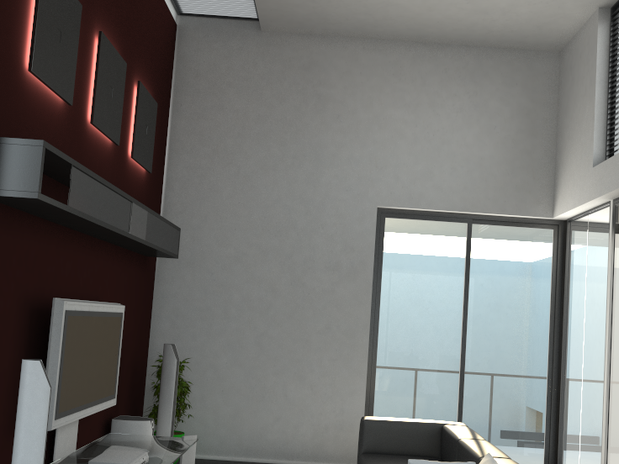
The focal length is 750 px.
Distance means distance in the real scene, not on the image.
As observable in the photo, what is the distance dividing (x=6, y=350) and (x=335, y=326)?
395 cm

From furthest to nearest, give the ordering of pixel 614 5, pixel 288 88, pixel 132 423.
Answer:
1. pixel 288 88
2. pixel 614 5
3. pixel 132 423

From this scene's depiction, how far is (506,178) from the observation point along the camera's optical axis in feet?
25.6

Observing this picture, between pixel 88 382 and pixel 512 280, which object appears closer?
pixel 88 382

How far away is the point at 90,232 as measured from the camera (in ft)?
17.6

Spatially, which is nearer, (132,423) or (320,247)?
(132,423)

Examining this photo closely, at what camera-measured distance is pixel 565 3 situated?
6.82 m

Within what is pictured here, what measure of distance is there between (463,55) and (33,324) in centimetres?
534

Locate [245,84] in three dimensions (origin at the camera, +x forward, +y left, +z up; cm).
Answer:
(799, 68, 156)

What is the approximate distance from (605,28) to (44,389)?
5697mm

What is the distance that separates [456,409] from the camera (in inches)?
301

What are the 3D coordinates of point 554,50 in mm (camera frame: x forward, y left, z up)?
(7944, -2621, 1936)

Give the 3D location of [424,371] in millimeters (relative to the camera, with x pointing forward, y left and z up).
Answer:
(7690, -1197, -1460)

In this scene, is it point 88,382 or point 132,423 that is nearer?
point 88,382

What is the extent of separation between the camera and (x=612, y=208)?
6.49 metres

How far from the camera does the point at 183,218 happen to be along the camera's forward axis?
7.83 m

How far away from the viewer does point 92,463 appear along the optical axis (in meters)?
4.63

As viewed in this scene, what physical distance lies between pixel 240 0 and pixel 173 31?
826mm

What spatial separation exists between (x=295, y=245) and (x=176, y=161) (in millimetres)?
1530

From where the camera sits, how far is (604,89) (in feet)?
22.1

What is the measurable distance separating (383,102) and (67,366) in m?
4.54

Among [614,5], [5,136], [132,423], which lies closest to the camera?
[5,136]

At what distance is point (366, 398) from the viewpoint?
7670 mm
